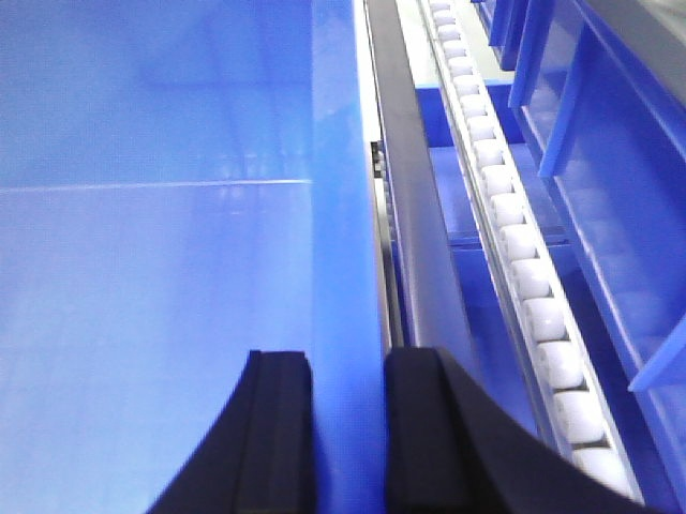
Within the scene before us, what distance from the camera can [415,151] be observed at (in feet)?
1.446

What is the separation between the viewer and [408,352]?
10.7 cm

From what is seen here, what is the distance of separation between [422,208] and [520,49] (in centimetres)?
18.4

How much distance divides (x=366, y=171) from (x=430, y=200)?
222 mm

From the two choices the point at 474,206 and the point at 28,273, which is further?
the point at 474,206

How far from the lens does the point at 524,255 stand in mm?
415

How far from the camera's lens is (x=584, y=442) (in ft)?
1.037

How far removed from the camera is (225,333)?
28.8 cm

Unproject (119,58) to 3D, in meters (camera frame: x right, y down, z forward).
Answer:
(-0.109, -0.089, 0.262)

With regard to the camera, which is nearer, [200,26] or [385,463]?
[385,463]

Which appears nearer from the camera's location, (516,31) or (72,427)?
(72,427)

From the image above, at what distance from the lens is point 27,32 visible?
245 mm

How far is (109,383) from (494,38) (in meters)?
0.436

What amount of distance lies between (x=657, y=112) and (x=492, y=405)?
0.799 feet

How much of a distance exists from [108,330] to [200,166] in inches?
4.25

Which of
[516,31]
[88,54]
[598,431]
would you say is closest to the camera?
[88,54]

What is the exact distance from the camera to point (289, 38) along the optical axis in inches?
10.39

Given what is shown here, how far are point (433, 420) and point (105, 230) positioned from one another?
272mm

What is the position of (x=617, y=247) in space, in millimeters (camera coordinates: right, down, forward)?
(179, 5, 345)

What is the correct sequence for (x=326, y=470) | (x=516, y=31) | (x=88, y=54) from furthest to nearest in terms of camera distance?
1. (x=516, y=31)
2. (x=88, y=54)
3. (x=326, y=470)

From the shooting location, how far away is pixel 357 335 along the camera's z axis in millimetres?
126

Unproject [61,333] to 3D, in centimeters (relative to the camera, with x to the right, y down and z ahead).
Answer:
(-15.2, 5.1, 29.2)

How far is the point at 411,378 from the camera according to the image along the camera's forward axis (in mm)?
99
